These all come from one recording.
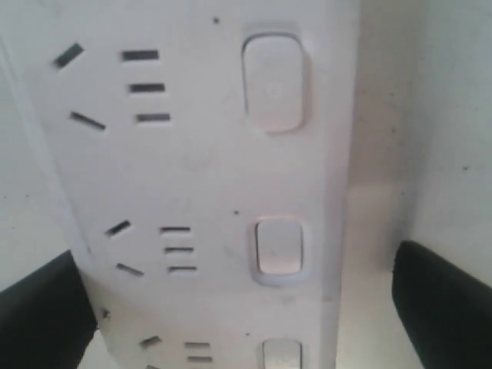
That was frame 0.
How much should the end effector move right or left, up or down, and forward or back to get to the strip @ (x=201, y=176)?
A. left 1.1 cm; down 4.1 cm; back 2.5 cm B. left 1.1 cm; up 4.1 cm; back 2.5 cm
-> B
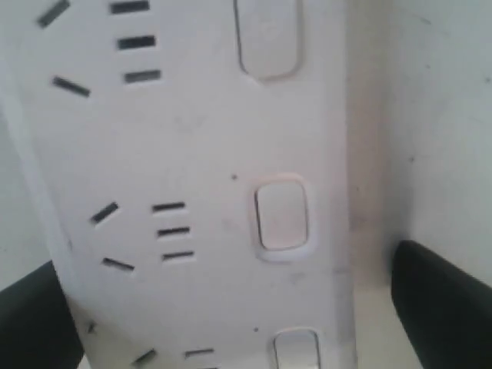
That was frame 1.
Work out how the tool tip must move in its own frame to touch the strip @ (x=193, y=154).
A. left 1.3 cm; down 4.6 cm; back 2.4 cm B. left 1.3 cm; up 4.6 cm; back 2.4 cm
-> B
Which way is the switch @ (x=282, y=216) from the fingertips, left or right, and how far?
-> Right 0.7 cm.
